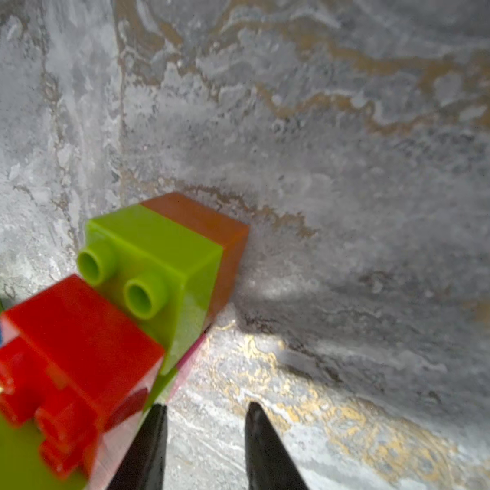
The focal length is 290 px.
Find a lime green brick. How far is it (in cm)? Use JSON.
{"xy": [149, 264], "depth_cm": 6.7}
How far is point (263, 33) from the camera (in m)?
0.08
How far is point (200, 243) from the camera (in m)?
0.08
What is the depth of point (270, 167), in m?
0.09
